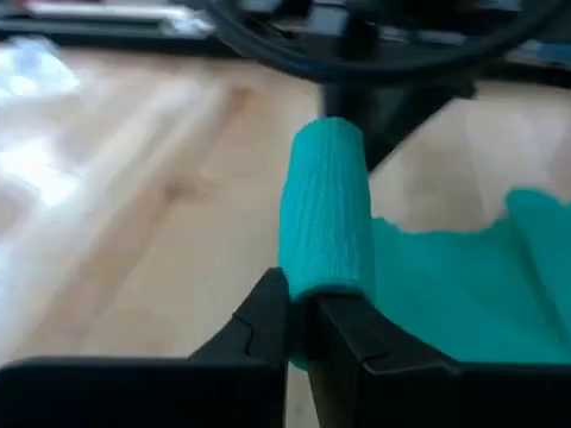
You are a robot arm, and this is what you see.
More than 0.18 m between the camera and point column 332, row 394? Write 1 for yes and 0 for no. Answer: 0
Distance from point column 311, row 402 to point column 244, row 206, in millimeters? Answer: The distance is about 120 mm.
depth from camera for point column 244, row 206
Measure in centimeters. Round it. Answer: 23 cm.
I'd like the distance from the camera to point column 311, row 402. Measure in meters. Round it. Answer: About 0.15 m.
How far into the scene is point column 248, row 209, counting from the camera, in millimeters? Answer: It's 232 mm away.
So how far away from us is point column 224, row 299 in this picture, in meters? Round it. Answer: 0.18 m or so.
